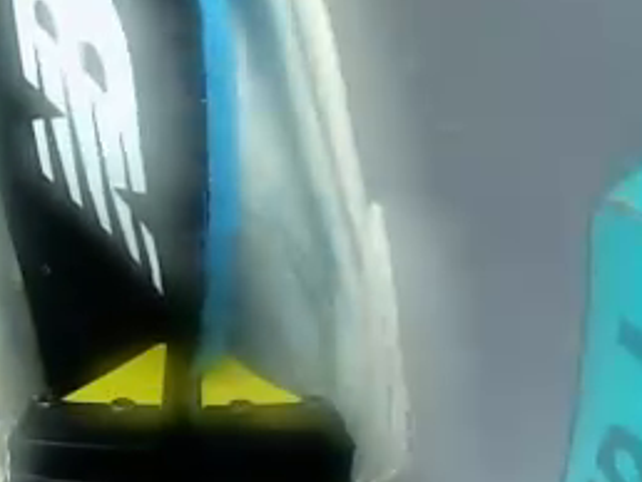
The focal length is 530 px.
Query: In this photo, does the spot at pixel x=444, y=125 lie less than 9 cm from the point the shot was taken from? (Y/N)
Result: N.
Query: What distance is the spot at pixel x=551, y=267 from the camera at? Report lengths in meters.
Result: 0.219 m.
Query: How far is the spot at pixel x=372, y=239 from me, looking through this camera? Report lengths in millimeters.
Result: 192 mm.
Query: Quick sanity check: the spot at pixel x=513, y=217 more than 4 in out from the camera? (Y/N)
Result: Y.
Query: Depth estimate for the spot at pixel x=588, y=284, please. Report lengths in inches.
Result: 9.1 in.
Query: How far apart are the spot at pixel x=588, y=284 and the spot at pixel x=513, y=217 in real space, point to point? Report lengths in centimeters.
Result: 6.6 cm.
